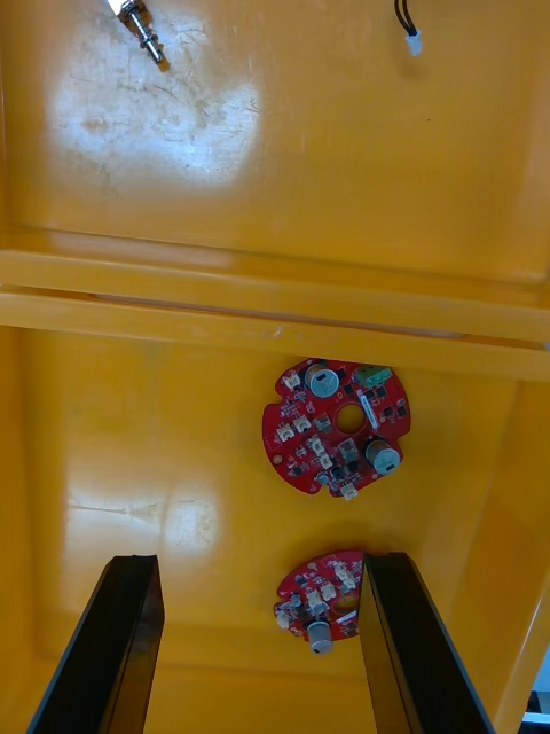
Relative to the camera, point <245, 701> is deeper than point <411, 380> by 54 mm.
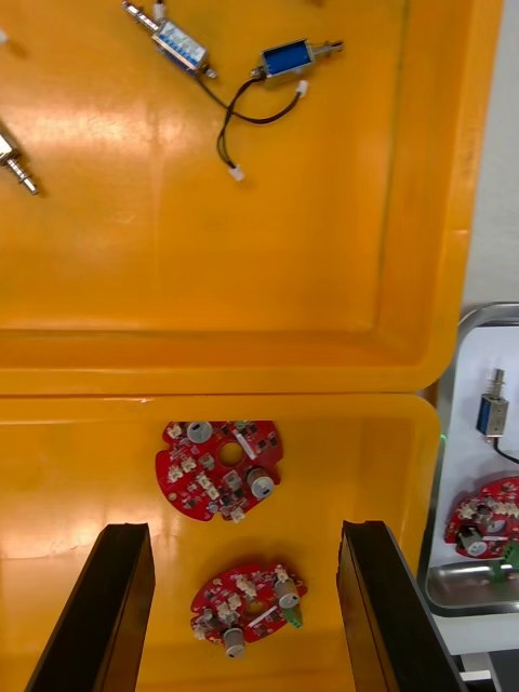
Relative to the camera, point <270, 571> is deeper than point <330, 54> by 71 mm.
